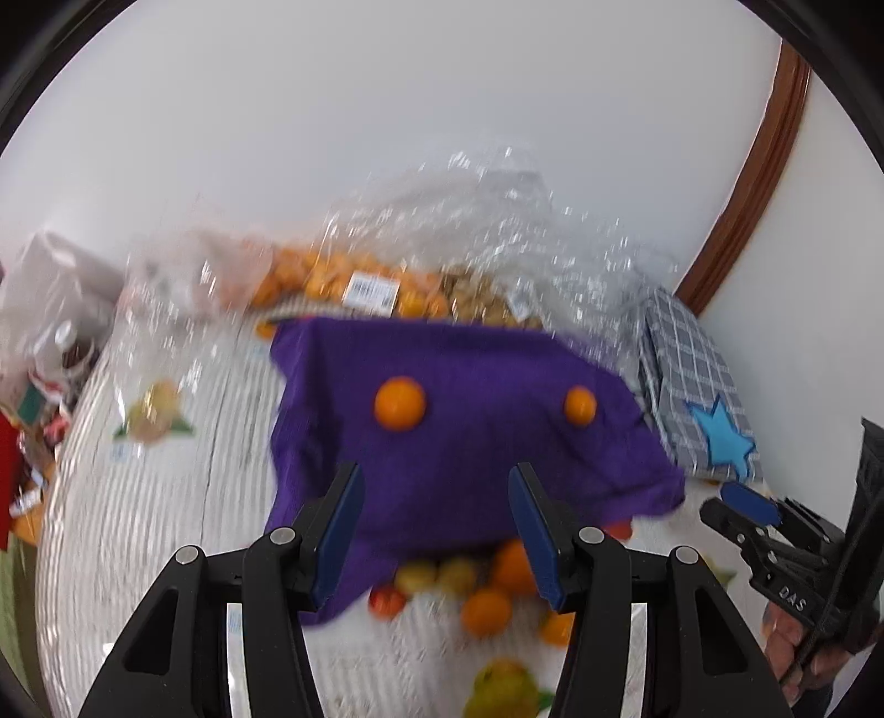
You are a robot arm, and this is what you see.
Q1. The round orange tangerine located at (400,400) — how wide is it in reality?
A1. 4.1 cm.

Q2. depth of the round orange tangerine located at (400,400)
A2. 26.2 cm.

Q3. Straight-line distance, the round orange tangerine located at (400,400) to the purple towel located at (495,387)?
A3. 11.3 cm.

